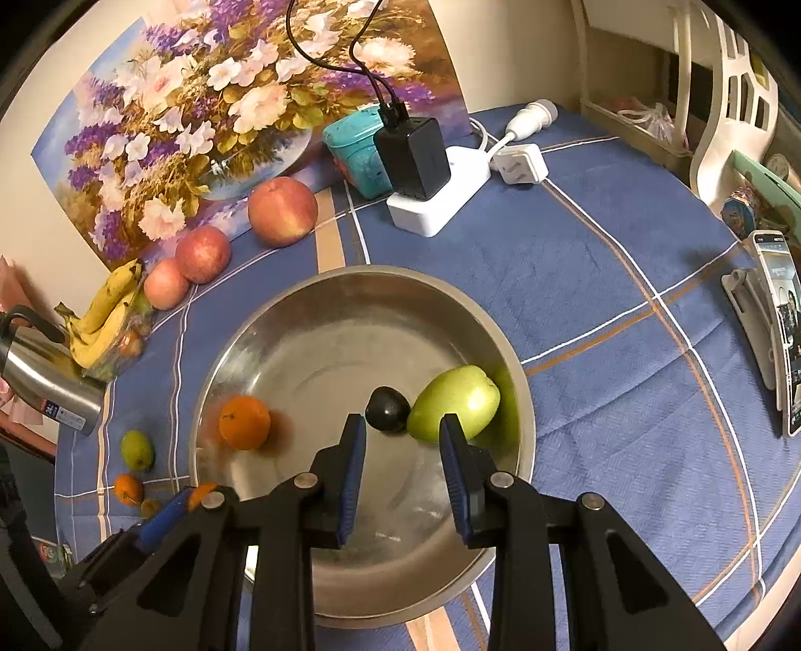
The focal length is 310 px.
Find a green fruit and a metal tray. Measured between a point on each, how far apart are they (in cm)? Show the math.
Green fruit: pixel (463, 392), depth ≈ 14.8 cm
Metal tray: pixel (351, 331), depth ≈ 22.7 cm
Offset across the image ≈ 7.5 cm
Depth offset = 22.7 − 14.8 = 7.9 cm
Distance = √(offset across the image² + depth offset²) = √(7.5² + 7.9²) = 10.9 cm
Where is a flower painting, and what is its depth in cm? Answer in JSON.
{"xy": [238, 113], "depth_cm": 25.0}
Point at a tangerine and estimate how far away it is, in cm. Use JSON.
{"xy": [243, 416], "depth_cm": 18.8}
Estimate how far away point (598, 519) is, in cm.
5.5
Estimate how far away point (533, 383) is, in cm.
17.3
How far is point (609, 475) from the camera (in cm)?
13.3
